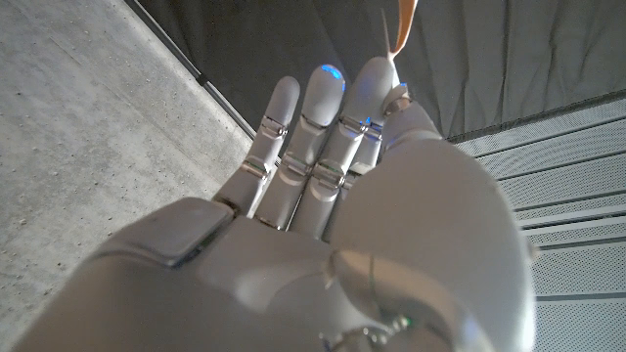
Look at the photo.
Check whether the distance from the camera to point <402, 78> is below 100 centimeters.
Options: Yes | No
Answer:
Yes
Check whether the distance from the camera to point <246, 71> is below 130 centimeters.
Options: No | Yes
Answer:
Yes
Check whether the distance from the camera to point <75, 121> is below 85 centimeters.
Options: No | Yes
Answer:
Yes
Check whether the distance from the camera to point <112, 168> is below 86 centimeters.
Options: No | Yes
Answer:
Yes
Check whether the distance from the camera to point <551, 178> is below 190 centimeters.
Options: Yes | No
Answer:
Yes
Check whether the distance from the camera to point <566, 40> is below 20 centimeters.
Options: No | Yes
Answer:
No
